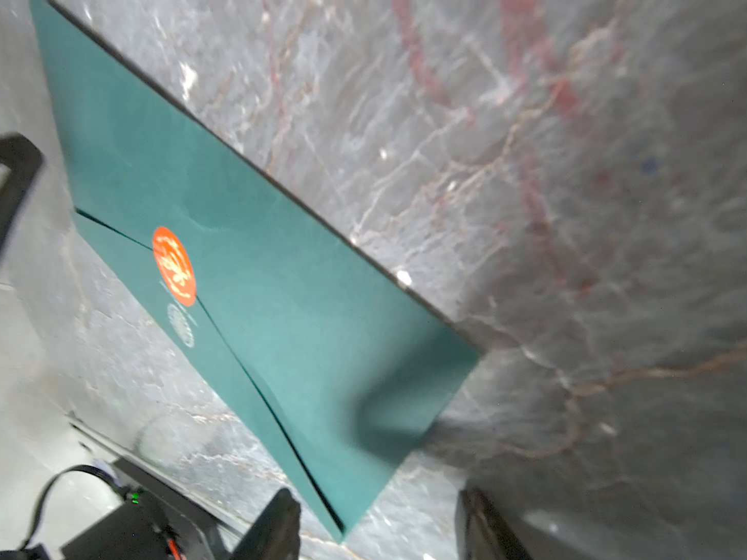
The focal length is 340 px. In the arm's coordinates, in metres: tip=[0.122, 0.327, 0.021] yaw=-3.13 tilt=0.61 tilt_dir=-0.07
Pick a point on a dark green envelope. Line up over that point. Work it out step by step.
Dark green envelope: at (335, 365)
Spot straight below the gripper: (409, 471)
Error right in the picture ≈ -0.027 m
Error up in the picture ≈ 0.026 m
Picture right, in the arm's axes = (cos(yaw), sin(yaw)) = (cos(-3.13), sin(-3.13)) = (-1.000, -0.012)
Picture up, in the arm's axes = (-sin(yaw), cos(yaw)) = (0.012, -1.000)
Move = error right × picture right + error up × picture up = -0.027 × (-1.000, -0.012) + 0.026 × (0.012, -1.000) = (0.027, -0.026) m
Goal = tip + move = (0.122, 0.327) + (0.027, -0.026) = (0.149, 0.301) m
Distance to move = √(0.027² + (-0.026)²) = 0.037 m
Already lined up (within 0.02 m)? 0.037 ≥ 0.02, so no
